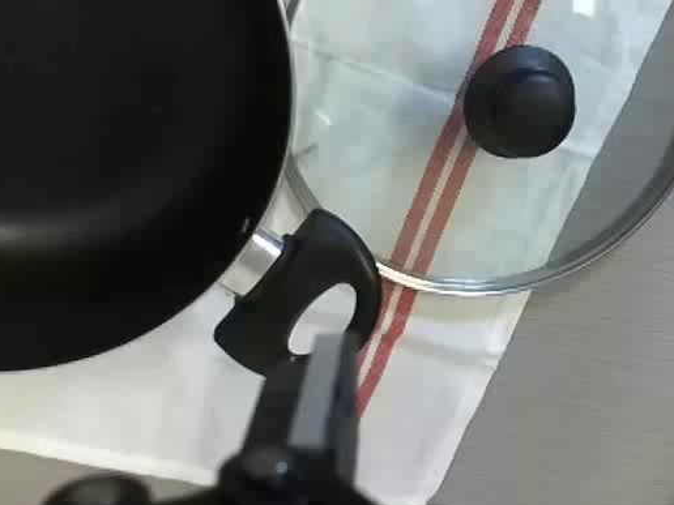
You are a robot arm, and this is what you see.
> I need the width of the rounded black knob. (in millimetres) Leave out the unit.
57
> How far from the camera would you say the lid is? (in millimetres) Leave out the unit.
499
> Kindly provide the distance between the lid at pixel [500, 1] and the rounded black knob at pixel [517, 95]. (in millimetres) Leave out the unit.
61
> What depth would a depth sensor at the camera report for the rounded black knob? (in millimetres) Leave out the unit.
471
